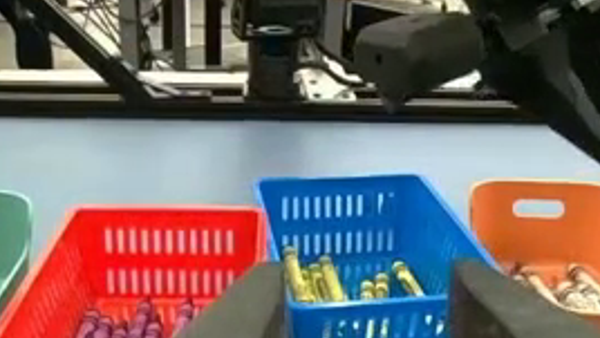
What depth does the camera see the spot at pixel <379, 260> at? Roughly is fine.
0.48 metres.
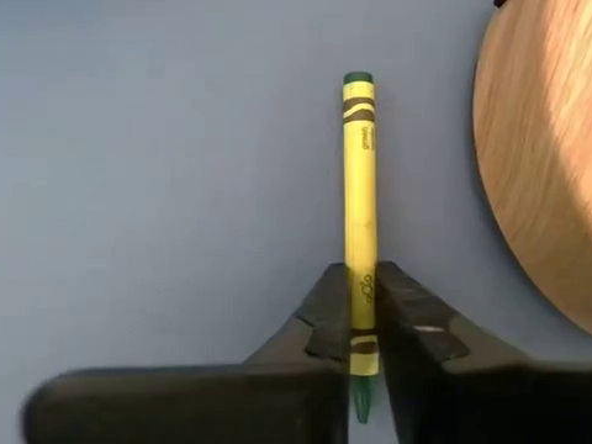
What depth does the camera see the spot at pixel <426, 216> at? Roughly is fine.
0.10 metres.
